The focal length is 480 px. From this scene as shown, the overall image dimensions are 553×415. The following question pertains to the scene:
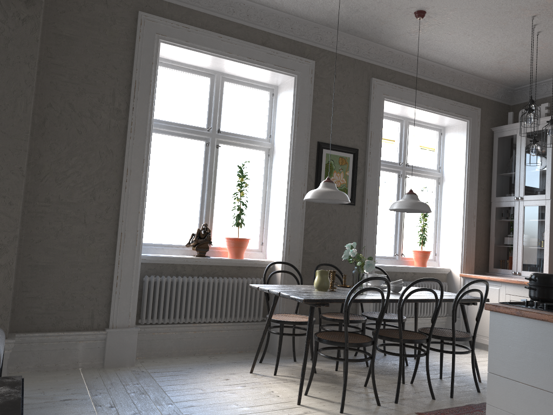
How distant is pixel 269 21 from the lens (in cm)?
468

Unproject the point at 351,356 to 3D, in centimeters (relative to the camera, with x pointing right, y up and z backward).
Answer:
(54, -149, -479)

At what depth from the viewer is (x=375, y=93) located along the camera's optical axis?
530 cm

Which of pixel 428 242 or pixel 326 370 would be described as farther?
pixel 428 242

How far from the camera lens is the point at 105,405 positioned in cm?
305

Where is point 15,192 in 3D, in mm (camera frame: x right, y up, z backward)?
(-2024, 107, -3437)

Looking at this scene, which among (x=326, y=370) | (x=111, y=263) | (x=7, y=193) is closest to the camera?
(x=7, y=193)

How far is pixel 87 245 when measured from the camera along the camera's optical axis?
3846mm

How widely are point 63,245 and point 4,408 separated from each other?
1.82 metres

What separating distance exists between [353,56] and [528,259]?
3117 mm

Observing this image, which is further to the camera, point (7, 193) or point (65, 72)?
point (65, 72)

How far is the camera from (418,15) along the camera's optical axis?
14.5 ft

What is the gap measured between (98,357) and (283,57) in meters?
3.20

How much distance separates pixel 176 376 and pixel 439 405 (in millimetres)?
2002

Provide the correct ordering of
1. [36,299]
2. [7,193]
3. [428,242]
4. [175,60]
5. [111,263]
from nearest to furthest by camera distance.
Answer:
1. [7,193]
2. [36,299]
3. [111,263]
4. [175,60]
5. [428,242]

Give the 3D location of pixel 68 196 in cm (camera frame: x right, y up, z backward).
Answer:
(-181, 9, -379)

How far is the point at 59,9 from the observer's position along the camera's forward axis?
3.79 metres

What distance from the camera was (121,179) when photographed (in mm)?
3988

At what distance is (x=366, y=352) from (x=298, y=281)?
3.77 ft

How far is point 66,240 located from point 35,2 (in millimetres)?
1791

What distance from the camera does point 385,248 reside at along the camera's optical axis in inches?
411

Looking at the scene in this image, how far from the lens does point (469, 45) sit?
5.06m
